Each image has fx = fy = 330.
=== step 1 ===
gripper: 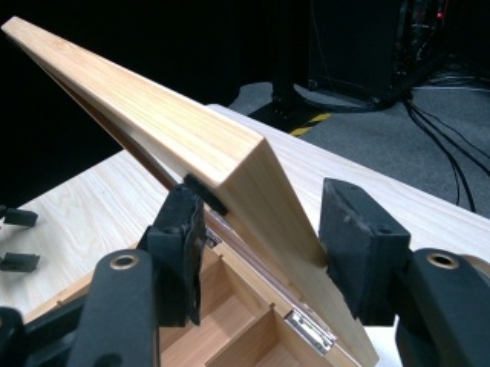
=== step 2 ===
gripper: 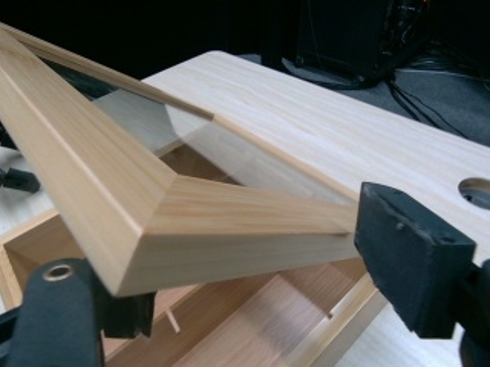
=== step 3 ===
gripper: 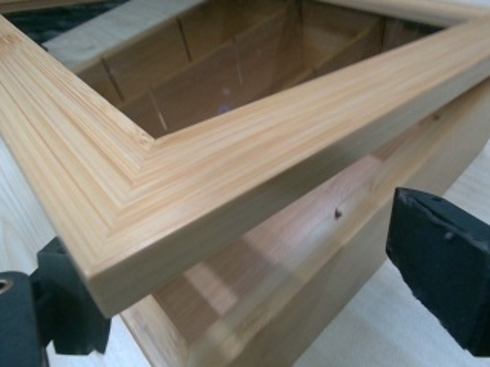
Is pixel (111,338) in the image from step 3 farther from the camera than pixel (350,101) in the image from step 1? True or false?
False.
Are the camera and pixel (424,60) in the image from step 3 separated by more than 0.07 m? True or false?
True.
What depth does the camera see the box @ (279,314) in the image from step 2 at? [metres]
About 0.27 m.
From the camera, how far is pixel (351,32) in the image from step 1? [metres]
About 1.59 m.
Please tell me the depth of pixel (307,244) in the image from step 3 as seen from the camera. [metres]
About 0.12 m.
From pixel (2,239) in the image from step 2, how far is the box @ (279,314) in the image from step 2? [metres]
About 0.23 m.
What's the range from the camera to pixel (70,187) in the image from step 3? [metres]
About 0.07 m.
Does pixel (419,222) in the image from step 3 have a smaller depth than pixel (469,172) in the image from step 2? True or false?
True.
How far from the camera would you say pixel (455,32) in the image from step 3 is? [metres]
About 0.15 m.
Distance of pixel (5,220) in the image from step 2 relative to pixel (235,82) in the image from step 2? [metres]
About 0.41 m.
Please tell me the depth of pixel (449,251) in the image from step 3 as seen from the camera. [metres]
About 0.07 m.
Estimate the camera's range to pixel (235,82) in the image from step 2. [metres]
About 0.59 m.
